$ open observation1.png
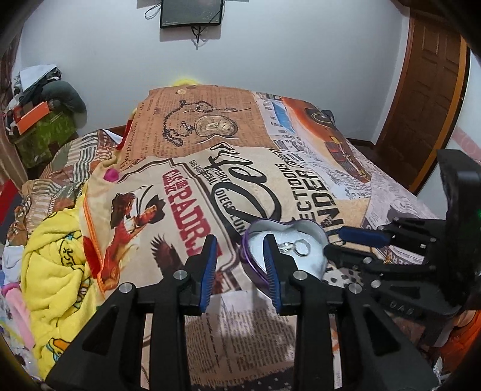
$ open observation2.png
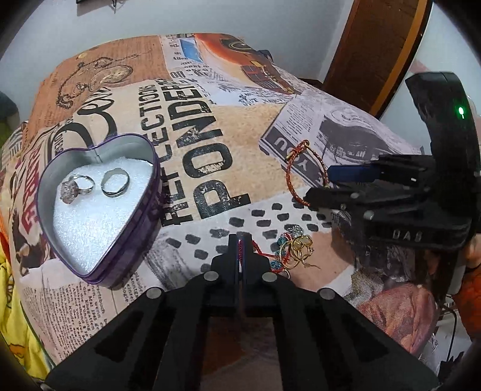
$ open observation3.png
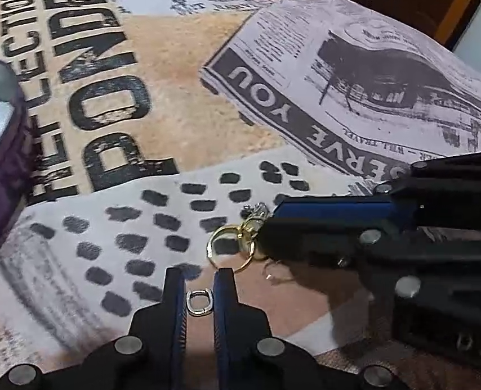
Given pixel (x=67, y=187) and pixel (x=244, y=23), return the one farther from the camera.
pixel (x=244, y=23)
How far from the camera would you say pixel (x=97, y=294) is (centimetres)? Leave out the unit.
11.1
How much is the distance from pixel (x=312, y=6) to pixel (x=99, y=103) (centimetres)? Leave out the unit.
23.6
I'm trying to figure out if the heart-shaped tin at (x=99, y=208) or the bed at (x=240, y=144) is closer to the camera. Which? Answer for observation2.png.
heart-shaped tin
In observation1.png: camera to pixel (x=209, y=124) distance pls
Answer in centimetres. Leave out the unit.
52.7
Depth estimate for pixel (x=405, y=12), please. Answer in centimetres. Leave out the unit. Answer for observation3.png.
157.8
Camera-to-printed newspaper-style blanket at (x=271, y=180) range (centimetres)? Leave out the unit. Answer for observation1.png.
28.1
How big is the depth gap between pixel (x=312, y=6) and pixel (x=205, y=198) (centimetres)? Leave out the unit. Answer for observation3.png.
13.6
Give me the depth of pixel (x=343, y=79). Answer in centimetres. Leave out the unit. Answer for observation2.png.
144.8
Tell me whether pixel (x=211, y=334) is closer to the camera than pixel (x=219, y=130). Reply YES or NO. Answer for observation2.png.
YES
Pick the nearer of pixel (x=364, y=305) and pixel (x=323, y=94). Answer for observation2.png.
pixel (x=364, y=305)
